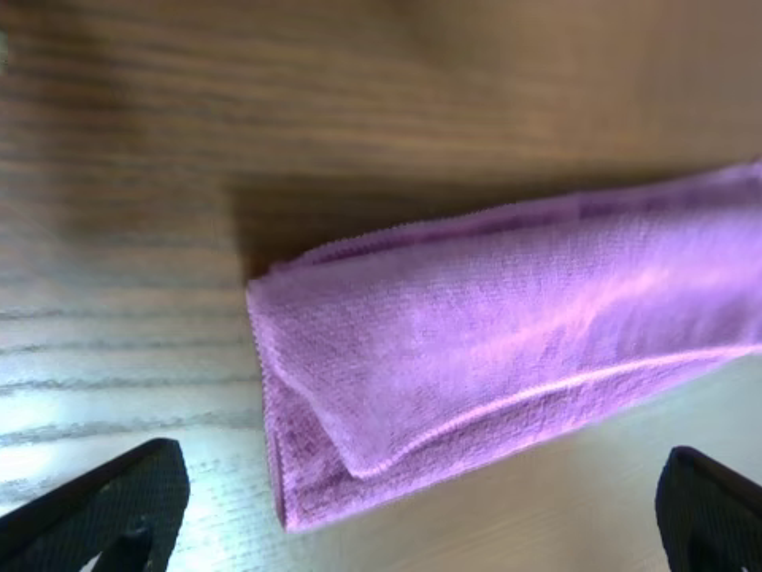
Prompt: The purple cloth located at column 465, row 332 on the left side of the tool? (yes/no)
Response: no

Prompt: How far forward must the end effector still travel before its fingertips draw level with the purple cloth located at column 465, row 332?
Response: about 3.3 inches

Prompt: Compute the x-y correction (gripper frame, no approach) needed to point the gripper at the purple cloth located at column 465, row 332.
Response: right: 0.7 inches, down: 0.8 inches

